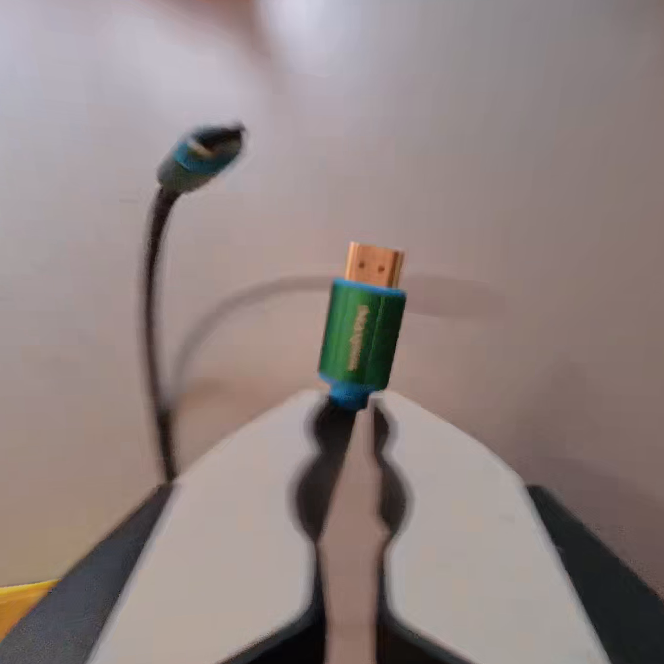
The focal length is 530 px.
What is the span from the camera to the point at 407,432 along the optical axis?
0.11 m

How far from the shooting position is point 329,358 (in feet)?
0.44

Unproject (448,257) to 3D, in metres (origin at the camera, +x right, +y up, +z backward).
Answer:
(0.050, 0.028, -0.231)

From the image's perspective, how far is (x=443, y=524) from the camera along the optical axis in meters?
0.08

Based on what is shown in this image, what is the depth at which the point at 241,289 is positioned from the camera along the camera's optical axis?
0.891ft

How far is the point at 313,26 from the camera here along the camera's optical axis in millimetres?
279

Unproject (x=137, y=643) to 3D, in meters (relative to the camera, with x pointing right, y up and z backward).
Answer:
(-0.025, -0.040, -0.062)

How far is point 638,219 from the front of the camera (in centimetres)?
20.4

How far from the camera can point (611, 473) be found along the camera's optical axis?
18.9 centimetres

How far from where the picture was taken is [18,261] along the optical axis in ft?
1.12

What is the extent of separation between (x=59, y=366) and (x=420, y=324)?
21.3 centimetres

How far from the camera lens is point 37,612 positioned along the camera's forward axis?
0.219ft

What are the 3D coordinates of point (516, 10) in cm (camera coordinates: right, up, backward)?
(7.5, 12.3, -23.9)
